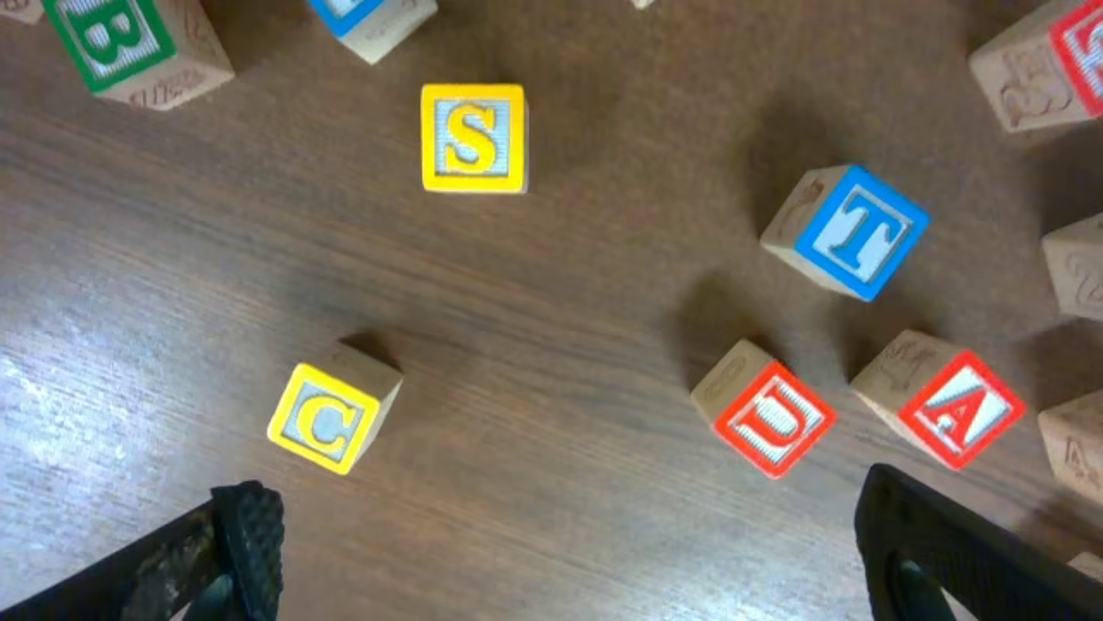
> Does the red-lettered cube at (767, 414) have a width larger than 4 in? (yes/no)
No.
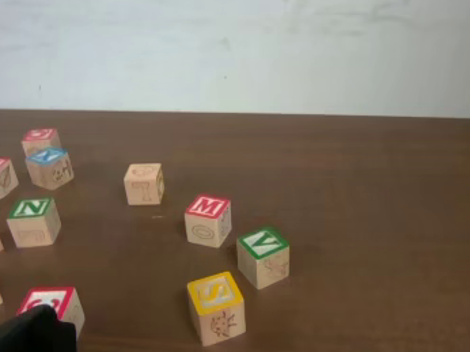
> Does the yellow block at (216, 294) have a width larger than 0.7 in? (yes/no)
Yes.
